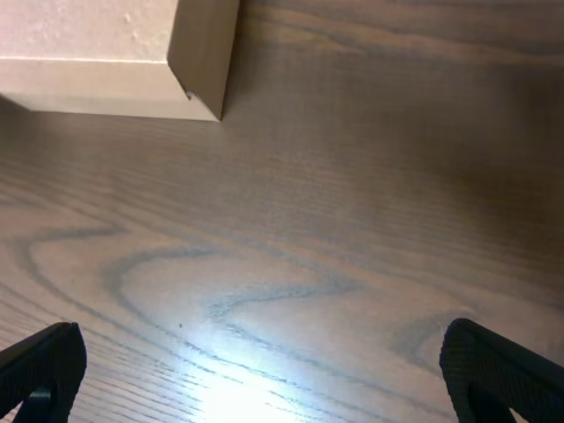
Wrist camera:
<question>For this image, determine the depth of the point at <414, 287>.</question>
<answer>10.9 inches</answer>
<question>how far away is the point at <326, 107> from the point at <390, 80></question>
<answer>2.1 inches</answer>
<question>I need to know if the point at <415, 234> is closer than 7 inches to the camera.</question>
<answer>No</answer>
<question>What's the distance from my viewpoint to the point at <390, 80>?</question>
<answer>11.8 inches</answer>
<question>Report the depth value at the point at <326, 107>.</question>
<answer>12.0 inches</answer>
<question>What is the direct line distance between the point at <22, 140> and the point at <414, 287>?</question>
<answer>14.4 inches</answer>
